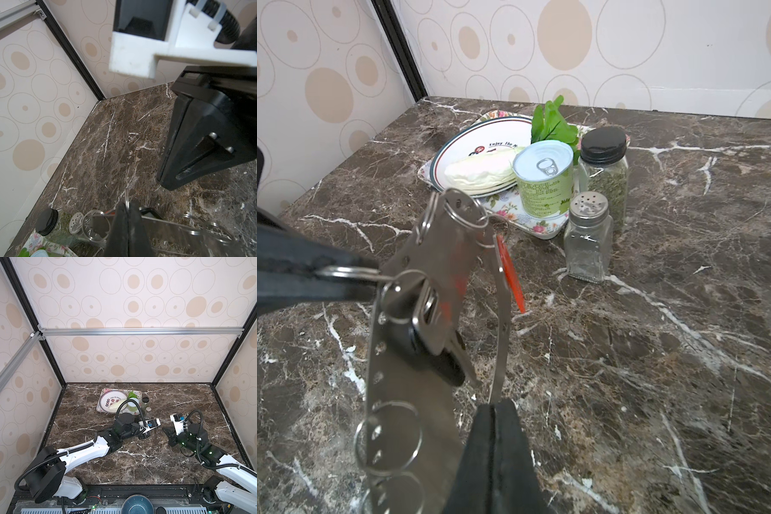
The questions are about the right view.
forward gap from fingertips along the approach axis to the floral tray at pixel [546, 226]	28.5 cm
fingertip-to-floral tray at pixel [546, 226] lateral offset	right: 6.9 cm
